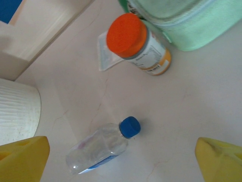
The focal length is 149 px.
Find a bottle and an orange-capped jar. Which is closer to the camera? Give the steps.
Bottle: pixel (100, 146), depth ≈ 24.7 cm
Orange-capped jar: pixel (138, 43), depth ≈ 17.4 cm
Compare the depths: 17.4 < 24.7
Closer: orange-capped jar
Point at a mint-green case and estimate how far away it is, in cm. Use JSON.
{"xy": [182, 23], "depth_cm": 16.3}
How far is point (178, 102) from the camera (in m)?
0.229
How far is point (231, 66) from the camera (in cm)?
19.6
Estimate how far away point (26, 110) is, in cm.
46.5
